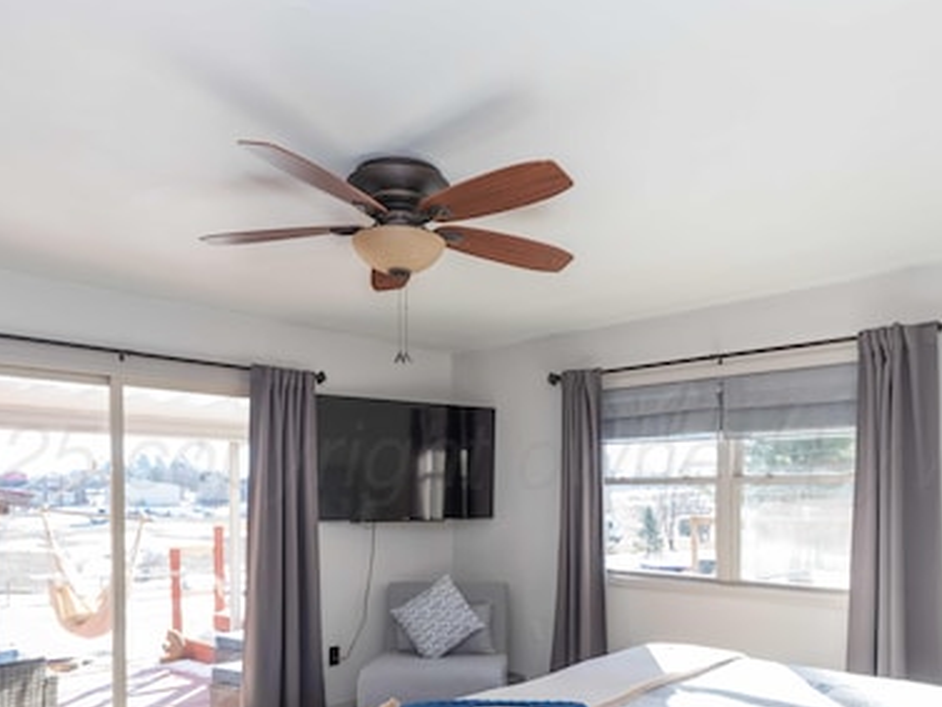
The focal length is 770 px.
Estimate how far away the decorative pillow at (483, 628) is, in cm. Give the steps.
Edges: (474, 600), (474, 654)
Actual size: about 33.1 cm
Size in the image = 654 - 600 = 54 px
Depth = focal length * actual size / size in the image = 770 * 33.1 / 54 = 472.0 cm
